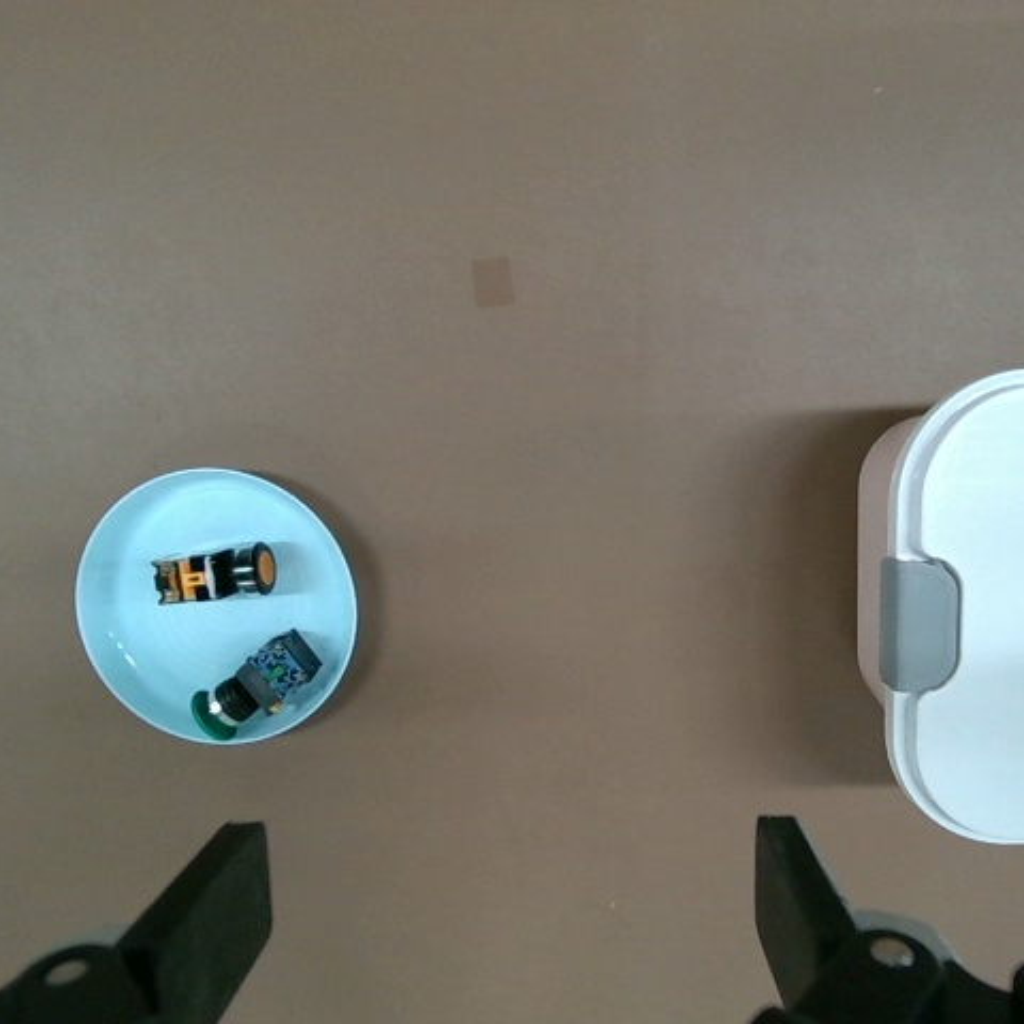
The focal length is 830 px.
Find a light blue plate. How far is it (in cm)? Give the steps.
Location: (158, 651)
Endpoints: (77, 606), (355, 606)
Apparent size = 355 - 77 = 278 px
Real size ≈ 18.2 cm
Depth = focal length × real size / apparent size = 830 × 18.2 / 278 = 54.3 cm
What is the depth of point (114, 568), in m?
0.550
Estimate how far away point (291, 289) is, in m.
0.528
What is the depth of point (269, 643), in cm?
54.0
